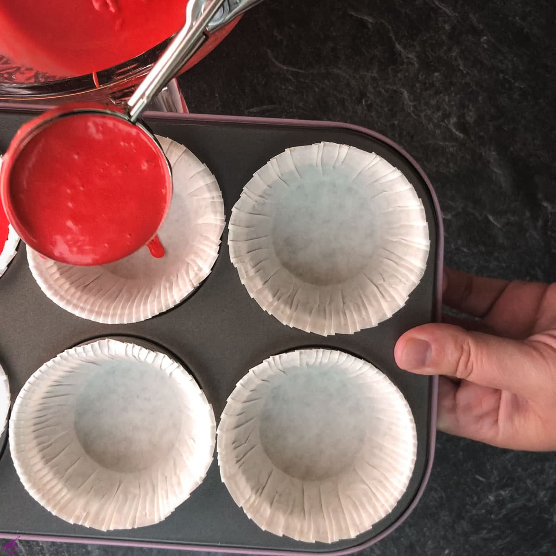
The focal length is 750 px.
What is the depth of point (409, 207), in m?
0.264
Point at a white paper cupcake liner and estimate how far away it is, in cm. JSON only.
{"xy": [111, 436], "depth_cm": 28.4}
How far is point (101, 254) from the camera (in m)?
0.230
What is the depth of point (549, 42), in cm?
36.3
